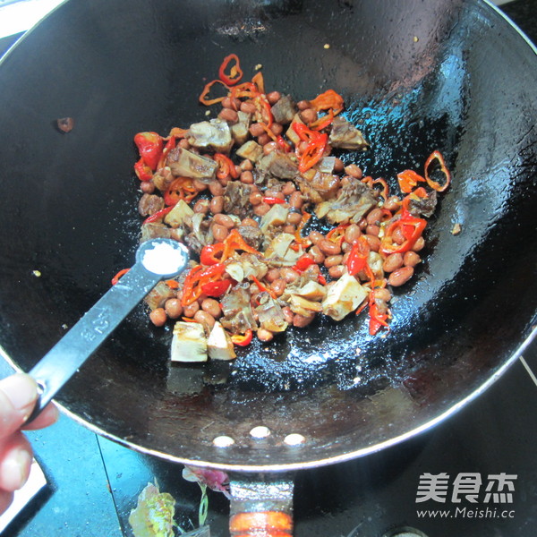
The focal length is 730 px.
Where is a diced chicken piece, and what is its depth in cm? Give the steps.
Position in the image: (347, 204)
Edges: (318, 217), (372, 192)
Size in pixels = sqrt((372 - 318)^2 + (217 - 192)^2) = 60 px
True size ≈ 4.1 cm
Depth = focal length * true size / size in pixels = 730 * 4.1 / 60 = 49.9 cm
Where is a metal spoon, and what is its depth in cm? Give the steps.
Position in the image: (106, 316)
Edges: (27, 421), (175, 241)
Size in pixels = sqrt((175 - 27)^2 + (421 - 241)^2) = 233 px
True size ≈ 11.1 cm
Depth = focal length * true size / size in pixels = 730 * 11.1 / 233 = 34.8 cm
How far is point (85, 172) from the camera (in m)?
0.48
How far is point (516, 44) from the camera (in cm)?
44.3
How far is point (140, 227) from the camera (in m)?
0.50
